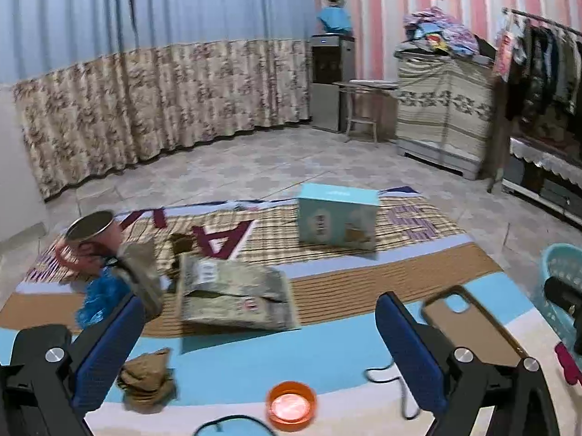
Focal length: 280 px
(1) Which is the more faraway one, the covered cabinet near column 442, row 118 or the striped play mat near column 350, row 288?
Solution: Farther: the covered cabinet
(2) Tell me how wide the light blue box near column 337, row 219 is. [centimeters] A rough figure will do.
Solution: 11 cm, roughly.
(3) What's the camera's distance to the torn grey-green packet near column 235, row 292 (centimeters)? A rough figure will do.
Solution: Estimated at 28 cm.
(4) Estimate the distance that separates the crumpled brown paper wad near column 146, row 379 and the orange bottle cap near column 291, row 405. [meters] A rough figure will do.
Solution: Straight line: 0.12 m.
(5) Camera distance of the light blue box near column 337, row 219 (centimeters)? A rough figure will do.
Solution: The light blue box near column 337, row 219 sits about 36 cm away.
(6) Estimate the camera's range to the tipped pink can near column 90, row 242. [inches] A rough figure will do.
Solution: It's 12 in away.
